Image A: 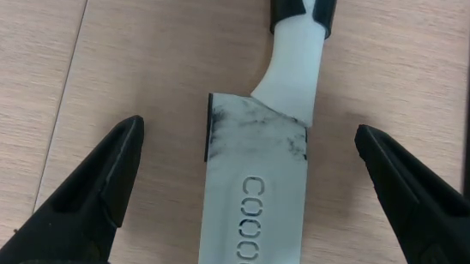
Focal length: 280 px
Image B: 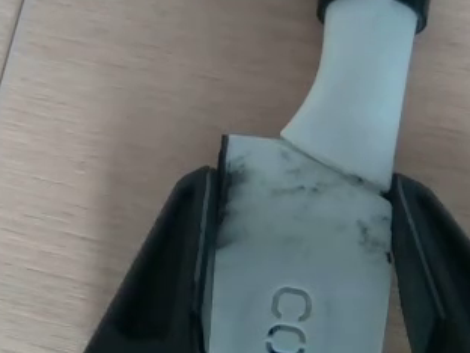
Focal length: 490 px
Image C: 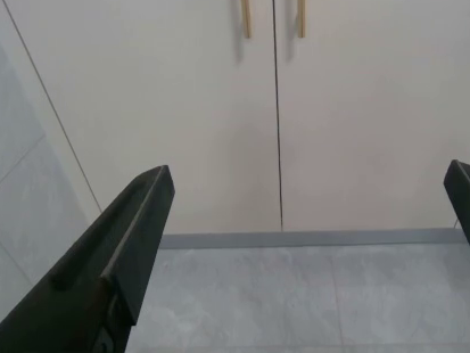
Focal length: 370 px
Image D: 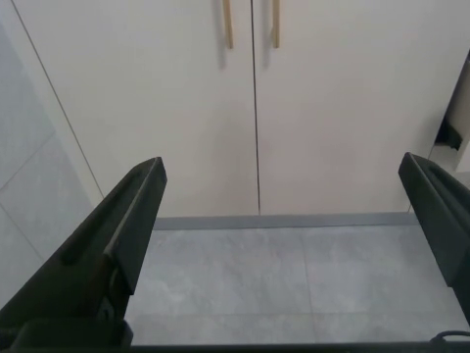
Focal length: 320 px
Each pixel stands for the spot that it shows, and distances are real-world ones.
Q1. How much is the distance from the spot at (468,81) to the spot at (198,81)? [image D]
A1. Approximately 21.2 inches

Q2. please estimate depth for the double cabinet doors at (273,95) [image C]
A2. Approximately 26.2 inches

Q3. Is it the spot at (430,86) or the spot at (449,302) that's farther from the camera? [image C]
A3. The spot at (449,302)

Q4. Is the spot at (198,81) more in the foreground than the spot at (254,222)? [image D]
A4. Yes

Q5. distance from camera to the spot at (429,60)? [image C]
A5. Approximately 23.4 inches

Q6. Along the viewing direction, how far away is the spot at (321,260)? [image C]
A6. Approximately 37.2 inches

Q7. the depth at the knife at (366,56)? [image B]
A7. Approximately 4.9 inches

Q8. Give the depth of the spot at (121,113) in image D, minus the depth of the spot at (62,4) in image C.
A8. 3.7 inches

